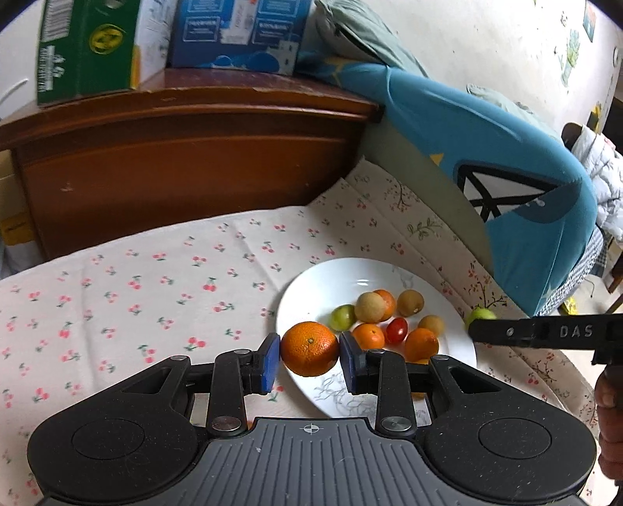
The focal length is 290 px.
From where this photo was taken, how far away is the white plate at (x=311, y=284)?
=> Somewhere near 28.9 cm.
From where this photo was taken, how far away is the surface at (x=242, y=66)?
=> Somewhere near 41.1 cm.
From where this photo was taken, how far away is the surface at (x=174, y=59)?
=> Somewhere near 38.5 cm.
From where this photo was taken, how far away is the orange at (x=309, y=348)?
=> Somewhere near 13.5 cm.
